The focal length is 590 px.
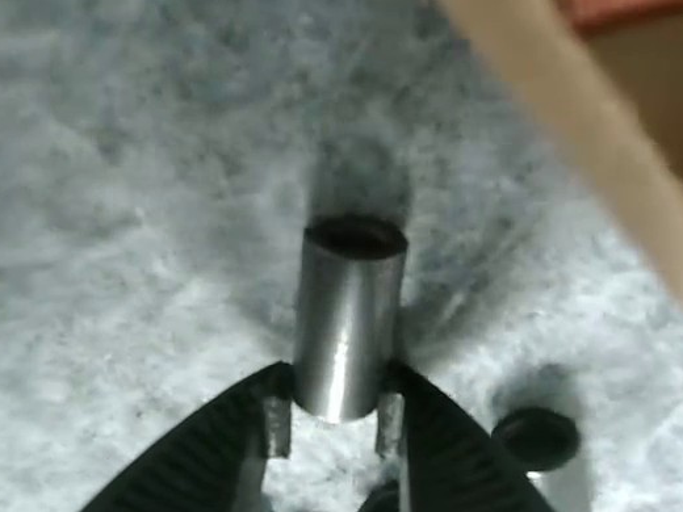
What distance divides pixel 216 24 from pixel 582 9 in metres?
0.06

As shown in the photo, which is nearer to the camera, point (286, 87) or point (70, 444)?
point (286, 87)

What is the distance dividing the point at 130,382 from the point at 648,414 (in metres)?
0.11

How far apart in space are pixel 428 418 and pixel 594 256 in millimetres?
41

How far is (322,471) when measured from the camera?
137 millimetres

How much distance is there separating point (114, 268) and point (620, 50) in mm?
97

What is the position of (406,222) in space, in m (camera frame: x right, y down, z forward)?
(0.012, -0.006, 0.107)

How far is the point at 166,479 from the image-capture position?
0.09 meters

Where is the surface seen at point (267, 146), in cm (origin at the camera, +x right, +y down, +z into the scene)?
(-1.3, -1.9, 10.4)

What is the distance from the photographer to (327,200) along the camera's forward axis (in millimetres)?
107

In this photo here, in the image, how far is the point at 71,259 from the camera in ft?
0.38

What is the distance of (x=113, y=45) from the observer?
0.323 feet

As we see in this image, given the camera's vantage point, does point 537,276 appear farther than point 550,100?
Yes

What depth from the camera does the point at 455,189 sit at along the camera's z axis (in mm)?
104

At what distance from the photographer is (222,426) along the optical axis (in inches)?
3.96

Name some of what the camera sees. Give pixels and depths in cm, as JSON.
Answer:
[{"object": "box", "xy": [560, 128], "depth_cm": 5.1}, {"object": "sleeve", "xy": [350, 311], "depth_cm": 9.8}]

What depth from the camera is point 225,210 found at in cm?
11.0

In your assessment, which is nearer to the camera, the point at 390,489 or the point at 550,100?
the point at 550,100
